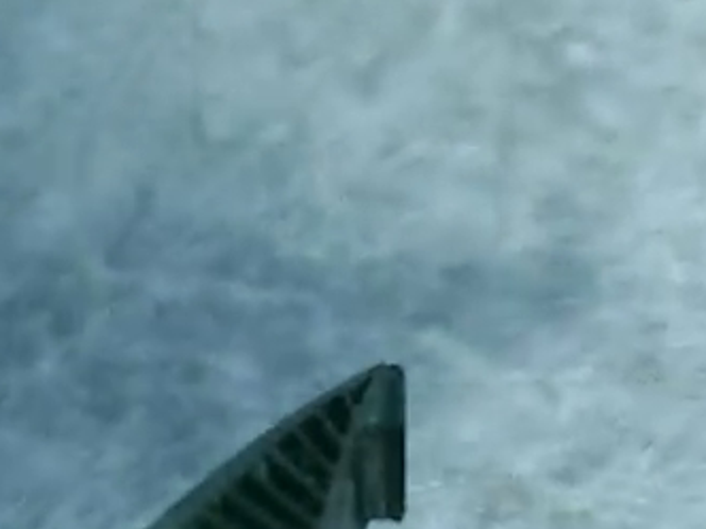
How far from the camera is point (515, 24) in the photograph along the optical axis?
17.6 centimetres

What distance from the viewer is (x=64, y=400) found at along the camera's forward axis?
16.2cm

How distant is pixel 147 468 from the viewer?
161mm

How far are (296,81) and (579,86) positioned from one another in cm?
5.2

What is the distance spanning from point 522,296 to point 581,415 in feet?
0.07

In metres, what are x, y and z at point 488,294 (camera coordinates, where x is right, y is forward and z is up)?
(0.024, 0.168, -0.005)

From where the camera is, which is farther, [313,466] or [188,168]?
[188,168]

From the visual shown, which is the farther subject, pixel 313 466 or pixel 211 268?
pixel 211 268

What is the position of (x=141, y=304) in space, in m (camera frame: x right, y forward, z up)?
(-0.035, 0.165, -0.007)

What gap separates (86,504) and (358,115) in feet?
0.26

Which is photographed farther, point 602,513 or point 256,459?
point 602,513

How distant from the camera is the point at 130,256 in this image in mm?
166

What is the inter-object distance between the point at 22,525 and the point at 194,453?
0.03m

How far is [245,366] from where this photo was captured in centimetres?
16.4

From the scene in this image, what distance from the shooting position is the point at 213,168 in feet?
0.56

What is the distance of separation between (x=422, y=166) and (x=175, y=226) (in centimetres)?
4.4

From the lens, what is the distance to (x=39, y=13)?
17.2 cm

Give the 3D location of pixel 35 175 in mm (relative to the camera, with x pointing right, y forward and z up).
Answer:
(-53, 168, 15)

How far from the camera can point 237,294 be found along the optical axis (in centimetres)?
16.6

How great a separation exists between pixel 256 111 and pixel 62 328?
48mm

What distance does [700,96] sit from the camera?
0.575 ft
